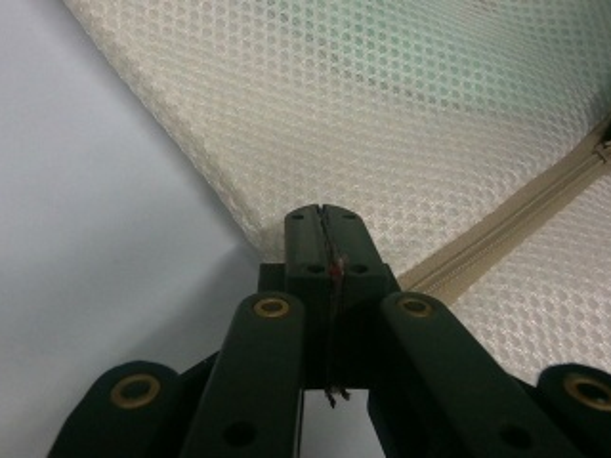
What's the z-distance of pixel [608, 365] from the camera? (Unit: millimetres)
Roughly 109 mm from the viewpoint.
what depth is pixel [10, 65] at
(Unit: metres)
It's roughly 0.123 m from the lens.
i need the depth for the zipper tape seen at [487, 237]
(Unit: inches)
About 4.7 in from the camera.
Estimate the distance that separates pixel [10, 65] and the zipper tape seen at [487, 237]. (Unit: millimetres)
They're about 152 mm apart.
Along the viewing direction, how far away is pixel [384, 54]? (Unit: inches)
The depth is 5.8 in.
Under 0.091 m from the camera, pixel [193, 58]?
no
